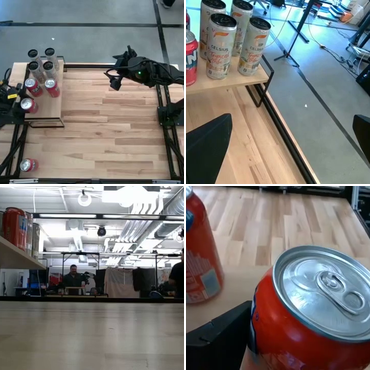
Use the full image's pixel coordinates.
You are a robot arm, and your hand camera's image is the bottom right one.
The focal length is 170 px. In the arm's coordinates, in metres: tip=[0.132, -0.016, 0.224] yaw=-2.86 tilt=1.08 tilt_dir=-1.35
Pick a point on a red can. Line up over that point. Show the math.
Red can: pixel (319, 313)
Going straight down, the gripper lands at: (307, 308)
Error right in the picture ≈ -0.002 m
Error up in the picture ≈ -0.022 m
Picture right, in the arm's axes = (cos(yaw), sin(yaw)) = (cos(-2.86), sin(-2.86)) = (-0.961, -0.278)
Picture up, in the arm's axes = (-sin(yaw), cos(yaw)) = (0.278, -0.961)
Move = error right × picture right + error up × picture up = -0.002 × (-0.961, -0.278) + (-0.022) × (0.278, -0.961) = (-0.004, 0.022) m
New position = tip + move = (0.132, -0.016) + (-0.004, 0.022) = (0.128, 0.006) m
Distance to move = √((-0.004)² + 0.022²) = 0.022 m
Lined up before moving (within 0.02 m)? 0.022 ≥ 0.02, so no
